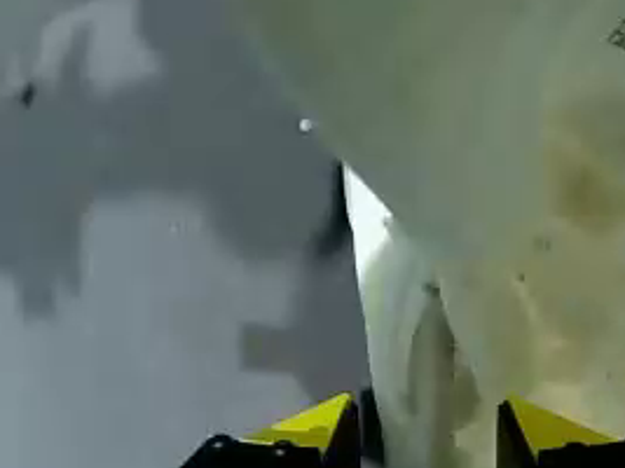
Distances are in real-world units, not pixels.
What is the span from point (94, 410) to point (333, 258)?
0.134m

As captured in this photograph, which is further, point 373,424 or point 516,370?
point 373,424

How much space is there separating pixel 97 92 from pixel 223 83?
0.069m

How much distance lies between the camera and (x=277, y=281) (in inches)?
6.90

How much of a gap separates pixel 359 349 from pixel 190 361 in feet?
0.222

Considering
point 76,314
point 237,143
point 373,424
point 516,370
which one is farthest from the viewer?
point 76,314

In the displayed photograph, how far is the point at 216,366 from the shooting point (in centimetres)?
18.2

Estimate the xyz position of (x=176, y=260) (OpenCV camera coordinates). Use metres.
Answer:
(-0.053, 0.010, 0.188)

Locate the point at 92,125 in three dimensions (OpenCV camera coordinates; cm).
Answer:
(-10.2, -4.6, 20.6)

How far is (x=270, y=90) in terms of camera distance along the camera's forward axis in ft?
0.589

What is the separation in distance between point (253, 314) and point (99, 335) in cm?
7.8

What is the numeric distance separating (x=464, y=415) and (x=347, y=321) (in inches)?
1.99

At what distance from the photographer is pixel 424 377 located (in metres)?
0.141

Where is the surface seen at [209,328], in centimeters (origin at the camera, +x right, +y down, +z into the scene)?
(-4.0, 3.5, 18.3)

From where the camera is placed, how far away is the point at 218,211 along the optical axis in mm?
183

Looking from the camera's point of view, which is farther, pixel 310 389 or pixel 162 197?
pixel 162 197

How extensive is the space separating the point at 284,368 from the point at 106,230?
0.313 feet

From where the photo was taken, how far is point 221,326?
18.2 cm

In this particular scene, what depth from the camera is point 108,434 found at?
0.651ft

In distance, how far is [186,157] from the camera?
0.189 m

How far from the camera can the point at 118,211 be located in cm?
19.8

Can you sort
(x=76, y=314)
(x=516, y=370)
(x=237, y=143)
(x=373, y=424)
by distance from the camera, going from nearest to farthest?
(x=516, y=370) → (x=373, y=424) → (x=237, y=143) → (x=76, y=314)

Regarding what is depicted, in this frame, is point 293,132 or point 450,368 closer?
point 450,368
